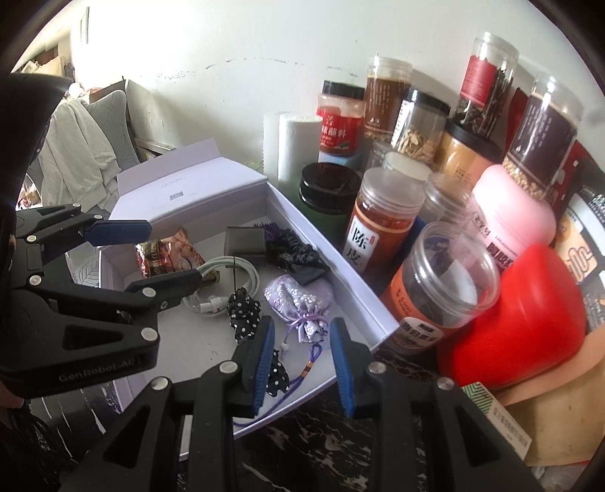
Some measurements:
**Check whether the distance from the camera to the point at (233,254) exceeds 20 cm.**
yes

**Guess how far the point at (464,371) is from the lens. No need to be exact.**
~16 cm

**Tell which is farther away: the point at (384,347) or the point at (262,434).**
the point at (384,347)

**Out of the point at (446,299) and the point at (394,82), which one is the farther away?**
the point at (394,82)

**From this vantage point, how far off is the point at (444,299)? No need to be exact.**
~14 cm

